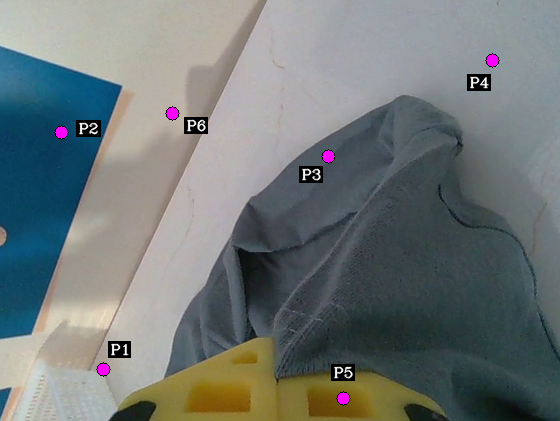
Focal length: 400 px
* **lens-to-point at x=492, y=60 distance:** 31.6cm.
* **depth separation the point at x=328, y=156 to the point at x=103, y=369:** 31.6cm.
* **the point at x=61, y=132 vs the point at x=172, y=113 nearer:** The point at x=61, y=132.
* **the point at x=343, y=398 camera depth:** 7.2cm.
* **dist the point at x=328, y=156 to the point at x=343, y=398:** 32.0cm.
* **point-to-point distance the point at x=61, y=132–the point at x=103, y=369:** 45.2cm.
